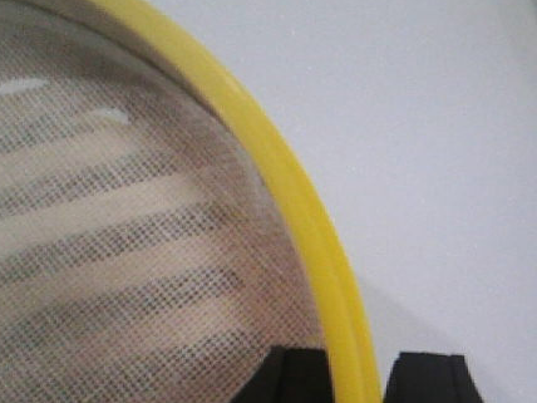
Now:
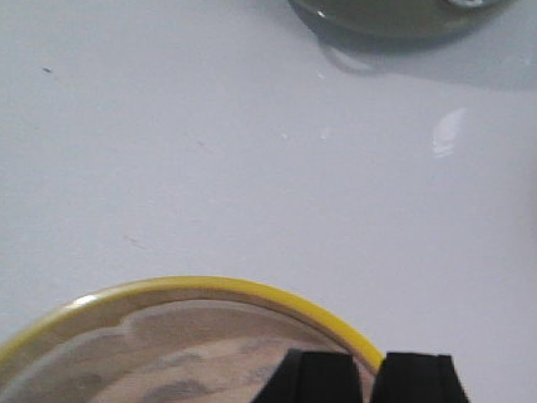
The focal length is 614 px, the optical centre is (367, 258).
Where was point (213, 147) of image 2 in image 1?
out of view
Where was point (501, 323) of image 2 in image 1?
[449, 124]
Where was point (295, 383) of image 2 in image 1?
on the gripper
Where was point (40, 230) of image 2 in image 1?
out of view
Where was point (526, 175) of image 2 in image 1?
out of view
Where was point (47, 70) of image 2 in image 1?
out of view
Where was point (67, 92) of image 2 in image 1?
out of view
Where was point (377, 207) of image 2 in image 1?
out of view
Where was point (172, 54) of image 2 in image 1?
out of view
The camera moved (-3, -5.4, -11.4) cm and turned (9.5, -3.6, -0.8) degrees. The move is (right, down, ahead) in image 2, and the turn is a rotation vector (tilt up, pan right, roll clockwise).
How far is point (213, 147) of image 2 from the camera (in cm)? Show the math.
Match in image 1: out of view, so can't triangulate
Estimated depth ≈ 44.9 cm
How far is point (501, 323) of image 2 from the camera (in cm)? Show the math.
Match in image 1: (449, 124)
Lens distortion: small
Corrected for the turn = (449, 124) rotated by (-9.5, 3.6, 0.8) degrees = (488, 228)
Disparity in y = 228 - 323 = -95 px
Pixels from centre = 228 - 258 = -30 px
Depth = (focal length * move down - pixels from centre * move ahead) / disparity = (614 * (-5.4) - (-30) * (-11.4)) / (-95) = (-3315.6 - 342) / (-95) = -3657.6 / (-95) = 38.5 cm
